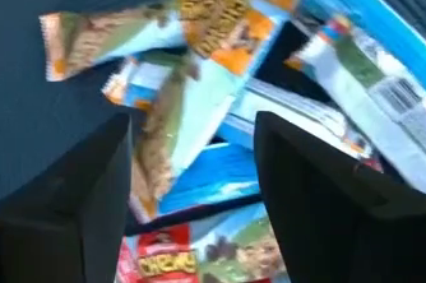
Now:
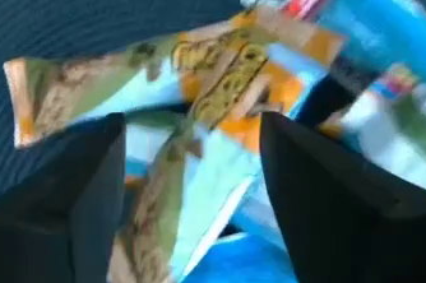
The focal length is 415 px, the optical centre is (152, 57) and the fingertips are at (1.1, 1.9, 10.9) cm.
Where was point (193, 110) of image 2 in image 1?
[192, 46]
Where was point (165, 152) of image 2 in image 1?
[170, 79]
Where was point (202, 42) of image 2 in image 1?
[200, 1]
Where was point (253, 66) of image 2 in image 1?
[237, 15]
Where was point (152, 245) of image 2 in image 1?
[159, 146]
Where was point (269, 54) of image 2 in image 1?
[250, 6]
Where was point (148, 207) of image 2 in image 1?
[157, 118]
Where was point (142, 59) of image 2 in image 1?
[153, 12]
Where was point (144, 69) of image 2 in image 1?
[155, 20]
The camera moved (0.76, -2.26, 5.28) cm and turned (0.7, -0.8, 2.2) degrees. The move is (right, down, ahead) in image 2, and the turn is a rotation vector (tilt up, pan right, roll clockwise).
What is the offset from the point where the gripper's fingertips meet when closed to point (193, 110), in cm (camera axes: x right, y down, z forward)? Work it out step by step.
In image 1: (192, 46)
Lens distortion: small
With the camera's turn undone = (192, 46) rotated by (-0.7, 0.8, -2.2) degrees = (197, 49)
Shift in y = 49 - 110 = -61 px
Pixels from centre = 49 - 57 = -8 px
Depth = (focal length * move down - pixels from centre * move ahead) / shift = (415 * (-2.26) - (-8) * 5.28) / (-61) = (-937.9 - (-42.24)) / (-61) = -895.66 / (-61) = 14.7 cm
Right of the camera = (x - centre x) * depth / focal length = (193 - 152) * 14.7 / 415 = 1.5 cm
Down from the camera = (y - centre y) * depth / focal length = (110 - 57) * 14.7 / 415 = 1.9 cm
Offset = (right, down, depth) - fingertips = (1.5, 1.9, 14.7) - (1.1, 1.9, 10.9) = (0.4, 0.0, 3.8) cm
If I closed now, would that point be between the fingertips? no
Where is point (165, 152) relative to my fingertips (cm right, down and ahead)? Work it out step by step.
In image 1: (170, 79)
Lens distortion: small
With the camera's turn undone = (170, 79) rotated by (-0.7, 0.8, -2.2) degrees = (177, 83)
Shift in y = 83 - 152 = -69 px
Pixels from centre = 83 - 57 = 26 px
Depth = (focal length * move down - pixels from centre * move ahead) / shift = (415 * (-2.26) - 26 * 5.28) / (-69) = (-937.9 - 137.28) / (-69) = -1075.18 / (-69) = 15.6 cm
Right of the camera = (x - centre x) * depth / focal length = (165 - 152) * 15.6 / 415 = 0.5 cm
Down from the camera = (y - centre y) * depth / focal length = (152 - 57) * 15.6 / 415 = 3.6 cm
Offset = (right, down, depth) - fingertips = (0.5, 3.6, 15.6) - (1.1, 1.9, 10.9) = (-0.6, 1.7, 4.7) cm
If I closed now, would that point be between the fingertips? no
